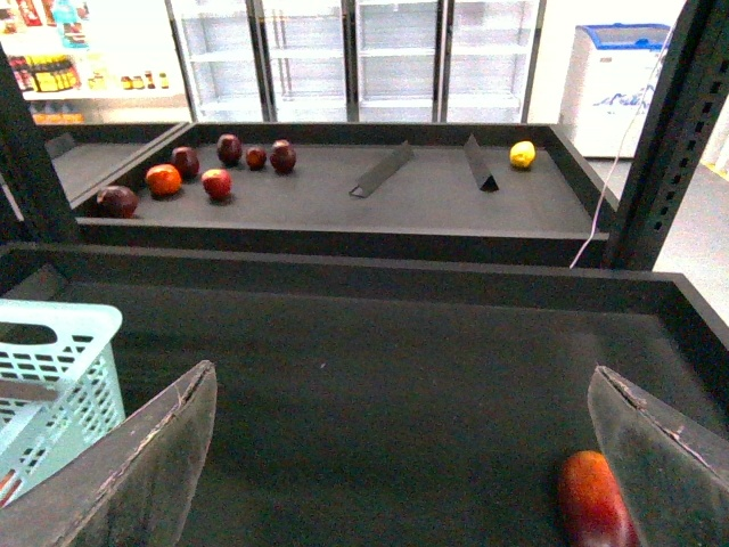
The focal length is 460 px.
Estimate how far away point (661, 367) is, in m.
0.662
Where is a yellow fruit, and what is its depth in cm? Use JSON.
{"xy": [522, 154], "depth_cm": 129.1}
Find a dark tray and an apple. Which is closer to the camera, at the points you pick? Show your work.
Dark tray: at (403, 399), depth: about 62.1 cm
Apple: at (216, 179), depth: about 115.6 cm
Compare the depths: 62.1 < 115.6
Closer: dark tray
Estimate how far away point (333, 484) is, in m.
0.516
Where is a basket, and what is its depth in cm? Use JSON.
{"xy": [43, 435], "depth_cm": 40.1}
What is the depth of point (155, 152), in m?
1.311
